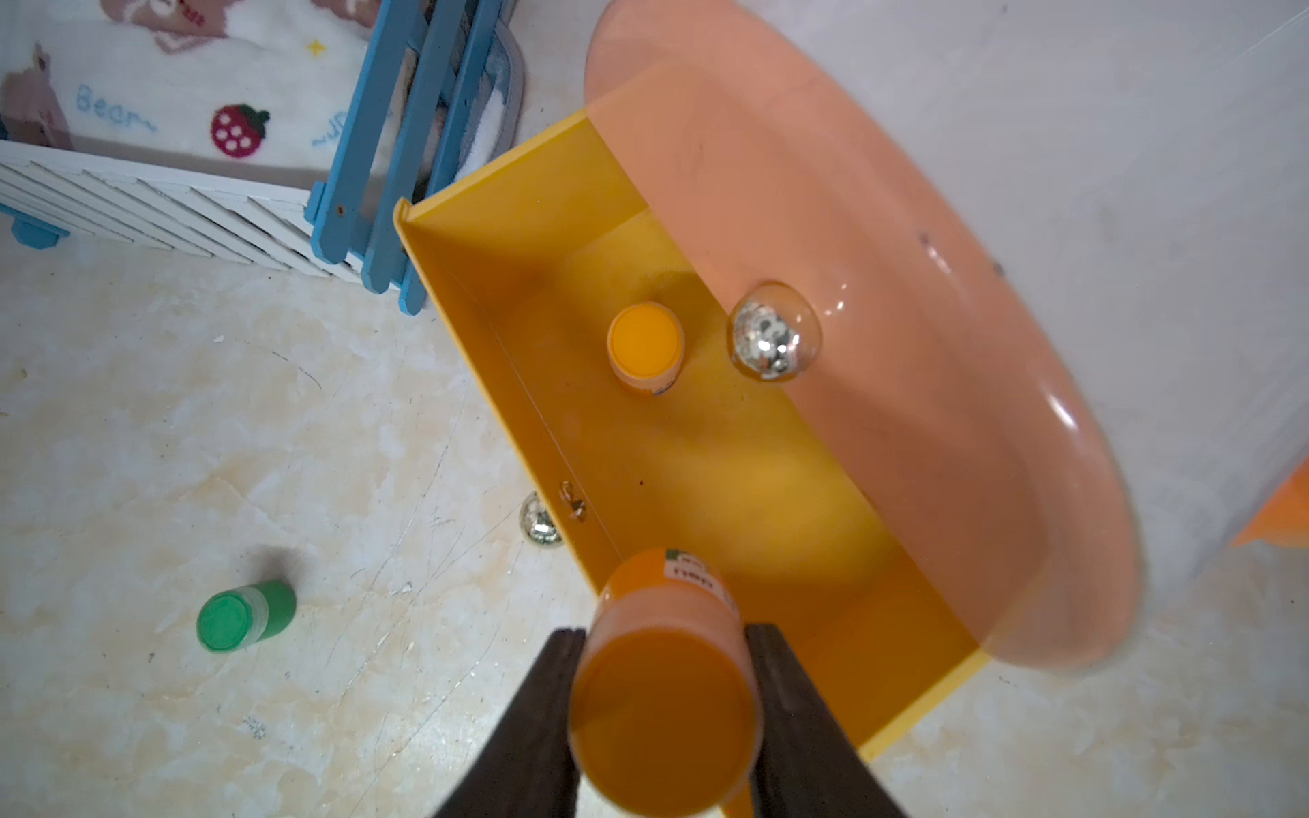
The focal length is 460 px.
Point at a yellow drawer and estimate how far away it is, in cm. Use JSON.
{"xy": [538, 245], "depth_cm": 21.1}
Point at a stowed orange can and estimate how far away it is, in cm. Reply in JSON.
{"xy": [665, 717], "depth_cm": 7.1}
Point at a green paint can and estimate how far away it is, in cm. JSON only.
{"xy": [247, 615], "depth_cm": 27.0}
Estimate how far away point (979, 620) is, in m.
0.125
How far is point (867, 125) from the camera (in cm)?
7.5
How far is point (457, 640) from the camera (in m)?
0.299
